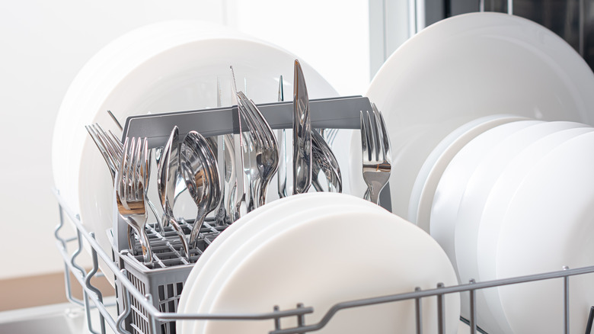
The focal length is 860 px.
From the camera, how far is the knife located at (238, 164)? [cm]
78.7
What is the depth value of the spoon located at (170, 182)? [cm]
72.3
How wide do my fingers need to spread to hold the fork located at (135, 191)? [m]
0.021
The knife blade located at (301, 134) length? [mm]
107
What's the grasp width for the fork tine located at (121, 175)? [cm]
0.5
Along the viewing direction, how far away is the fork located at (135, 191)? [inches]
26.2
